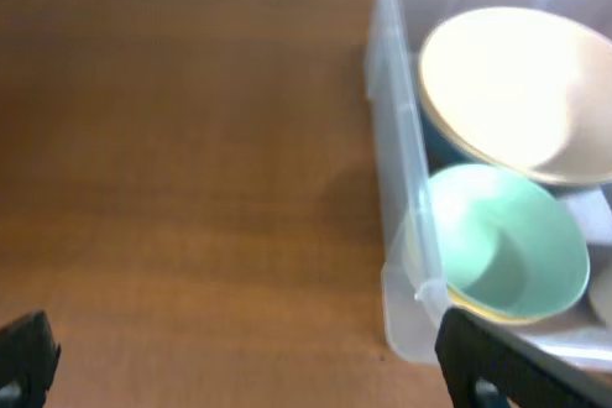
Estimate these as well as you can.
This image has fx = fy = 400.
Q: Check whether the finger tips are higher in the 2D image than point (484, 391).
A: yes
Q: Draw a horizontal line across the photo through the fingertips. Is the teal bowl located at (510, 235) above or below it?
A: above
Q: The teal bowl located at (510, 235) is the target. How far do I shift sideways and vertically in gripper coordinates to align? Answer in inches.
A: right: 8.7 inches / down: 4.4 inches
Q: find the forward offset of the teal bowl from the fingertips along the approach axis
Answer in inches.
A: roughly 8.5 inches
